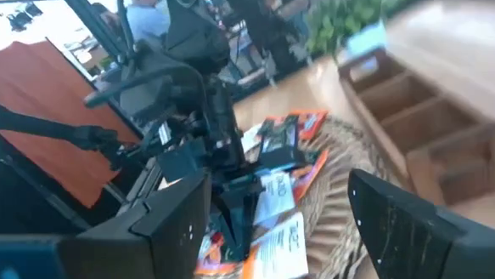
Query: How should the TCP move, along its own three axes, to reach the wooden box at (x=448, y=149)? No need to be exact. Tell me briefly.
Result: Go 13 cm right, 2 cm down and 9 cm forward.
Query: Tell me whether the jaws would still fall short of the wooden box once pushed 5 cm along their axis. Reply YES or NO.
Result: YES
